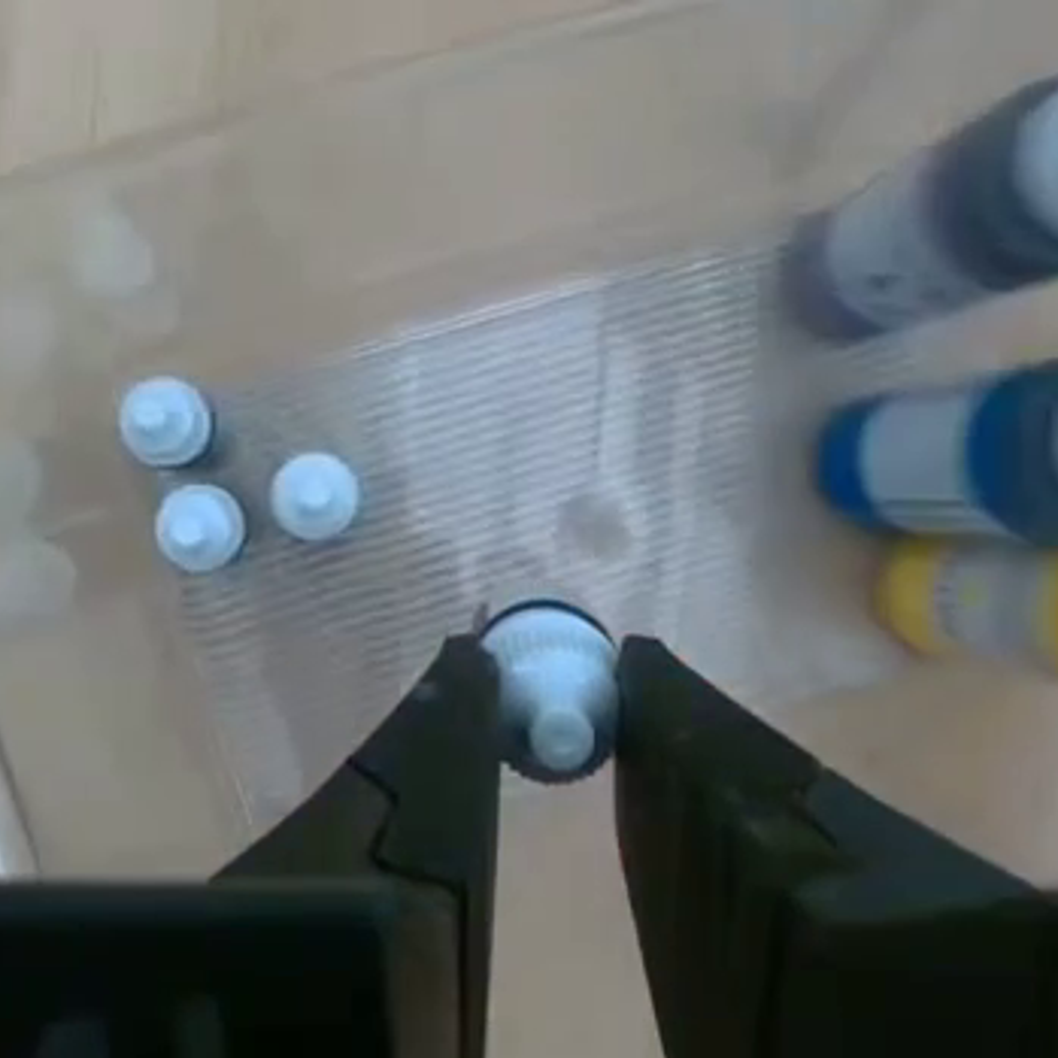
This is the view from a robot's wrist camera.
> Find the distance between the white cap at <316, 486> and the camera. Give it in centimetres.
19.6 centimetres
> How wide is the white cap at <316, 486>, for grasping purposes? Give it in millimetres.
18 millimetres
